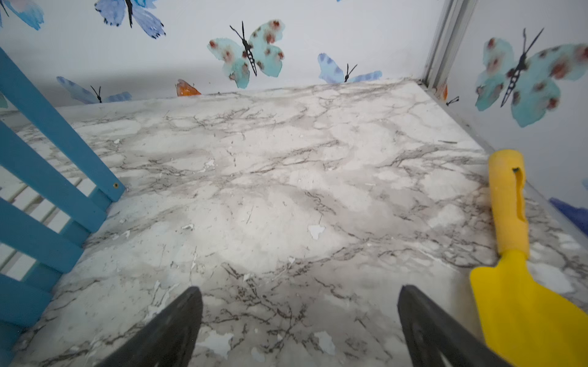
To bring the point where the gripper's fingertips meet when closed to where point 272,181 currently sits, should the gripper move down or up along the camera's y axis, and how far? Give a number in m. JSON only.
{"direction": "up", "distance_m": 0.052}

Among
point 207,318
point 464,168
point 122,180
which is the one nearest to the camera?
point 207,318

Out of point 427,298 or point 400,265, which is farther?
point 400,265

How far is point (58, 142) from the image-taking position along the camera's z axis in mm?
182

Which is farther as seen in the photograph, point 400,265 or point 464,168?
point 464,168

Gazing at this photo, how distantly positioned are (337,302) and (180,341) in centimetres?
10.5

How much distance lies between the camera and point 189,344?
3.45 inches

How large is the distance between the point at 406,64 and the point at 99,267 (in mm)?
553

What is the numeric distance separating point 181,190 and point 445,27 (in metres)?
0.500

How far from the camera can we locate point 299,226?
0.195m

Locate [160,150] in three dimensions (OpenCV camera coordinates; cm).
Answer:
(-19.5, -4.3, 29.7)

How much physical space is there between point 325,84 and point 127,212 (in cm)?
37.4

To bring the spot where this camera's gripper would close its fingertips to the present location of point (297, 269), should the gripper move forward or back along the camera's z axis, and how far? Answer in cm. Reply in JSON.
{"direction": "forward", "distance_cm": 7.3}

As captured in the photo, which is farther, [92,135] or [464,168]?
[92,135]

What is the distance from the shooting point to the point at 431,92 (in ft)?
1.385

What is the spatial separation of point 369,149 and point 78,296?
0.315 metres

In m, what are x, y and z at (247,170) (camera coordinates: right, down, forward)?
(-0.058, -0.014, 0.254)

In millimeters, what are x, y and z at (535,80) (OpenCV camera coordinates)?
(300, -119, 256)

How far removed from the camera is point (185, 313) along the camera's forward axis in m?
0.085

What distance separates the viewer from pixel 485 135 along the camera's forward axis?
1.081ft

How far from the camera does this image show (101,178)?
218 mm

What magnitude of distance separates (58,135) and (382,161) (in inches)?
12.69

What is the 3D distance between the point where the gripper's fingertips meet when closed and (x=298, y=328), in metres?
0.063

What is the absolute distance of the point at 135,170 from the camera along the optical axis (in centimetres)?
26.9

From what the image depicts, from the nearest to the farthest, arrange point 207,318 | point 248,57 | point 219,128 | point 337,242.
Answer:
point 207,318 < point 337,242 < point 219,128 < point 248,57

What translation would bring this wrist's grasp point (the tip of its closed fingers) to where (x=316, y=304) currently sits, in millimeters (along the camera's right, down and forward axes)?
(15, 32, 55)

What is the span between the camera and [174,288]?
165 mm
